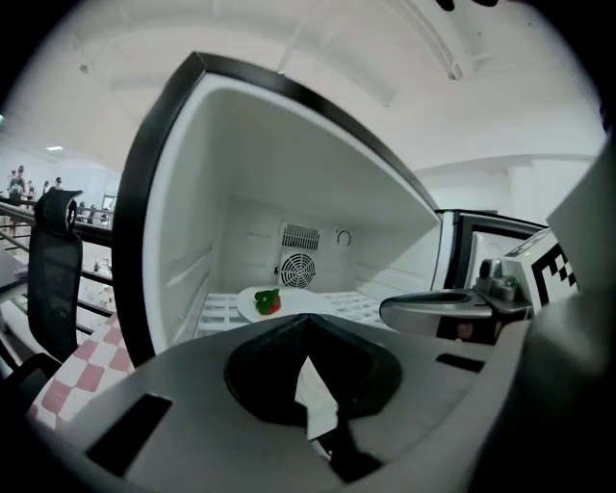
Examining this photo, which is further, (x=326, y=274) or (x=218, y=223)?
(x=326, y=274)

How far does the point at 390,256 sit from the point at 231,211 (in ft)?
1.107

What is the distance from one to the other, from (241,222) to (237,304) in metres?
0.140

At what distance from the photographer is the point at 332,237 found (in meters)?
0.349

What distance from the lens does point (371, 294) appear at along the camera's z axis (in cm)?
33.0

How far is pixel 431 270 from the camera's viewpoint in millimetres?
222

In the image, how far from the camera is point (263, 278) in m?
0.278

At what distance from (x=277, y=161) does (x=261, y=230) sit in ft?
0.534

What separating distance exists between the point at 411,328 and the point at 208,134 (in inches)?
8.72

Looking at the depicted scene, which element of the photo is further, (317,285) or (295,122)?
(317,285)

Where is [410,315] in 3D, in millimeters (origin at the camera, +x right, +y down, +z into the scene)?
(93, 64, 108)

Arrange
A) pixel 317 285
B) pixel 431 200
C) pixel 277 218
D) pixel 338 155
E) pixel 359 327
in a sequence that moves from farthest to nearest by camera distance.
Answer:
pixel 317 285 > pixel 277 218 > pixel 431 200 > pixel 338 155 > pixel 359 327

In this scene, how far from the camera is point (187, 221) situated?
0.083 meters

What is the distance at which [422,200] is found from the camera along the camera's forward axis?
6.43 inches

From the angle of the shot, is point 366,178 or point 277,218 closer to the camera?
point 366,178

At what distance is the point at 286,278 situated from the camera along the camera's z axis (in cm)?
29.4

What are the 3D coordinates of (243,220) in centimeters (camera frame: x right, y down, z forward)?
(-11.6, -4.3, 24.8)

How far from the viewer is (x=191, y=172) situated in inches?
2.70

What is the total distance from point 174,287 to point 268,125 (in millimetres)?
122

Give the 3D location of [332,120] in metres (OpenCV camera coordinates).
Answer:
(0.018, -0.087, 0.083)

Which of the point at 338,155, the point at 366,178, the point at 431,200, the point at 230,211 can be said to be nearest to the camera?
the point at 338,155

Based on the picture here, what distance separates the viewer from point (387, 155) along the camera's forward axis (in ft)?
0.374

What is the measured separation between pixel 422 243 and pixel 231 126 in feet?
1.092
